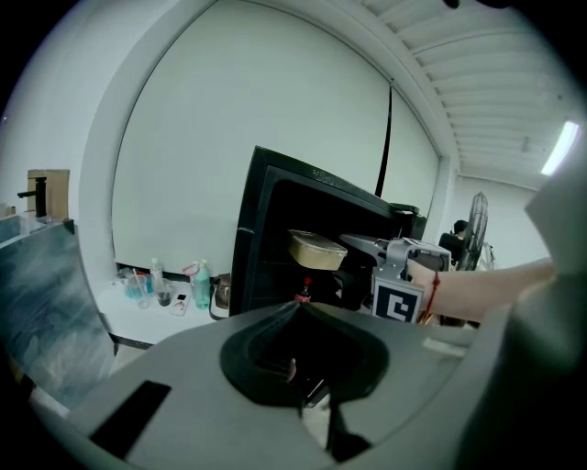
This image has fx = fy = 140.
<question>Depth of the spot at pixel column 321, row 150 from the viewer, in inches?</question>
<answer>30.6 inches</answer>
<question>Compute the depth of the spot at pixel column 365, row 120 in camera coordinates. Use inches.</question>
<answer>33.2 inches</answer>
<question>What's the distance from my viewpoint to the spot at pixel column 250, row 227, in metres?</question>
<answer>0.179 metres</answer>
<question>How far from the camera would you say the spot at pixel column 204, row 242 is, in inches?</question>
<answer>25.5 inches</answer>
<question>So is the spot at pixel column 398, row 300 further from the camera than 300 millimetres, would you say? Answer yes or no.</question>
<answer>No</answer>
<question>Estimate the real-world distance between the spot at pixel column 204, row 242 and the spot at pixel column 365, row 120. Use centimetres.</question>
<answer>140.5 centimetres</answer>
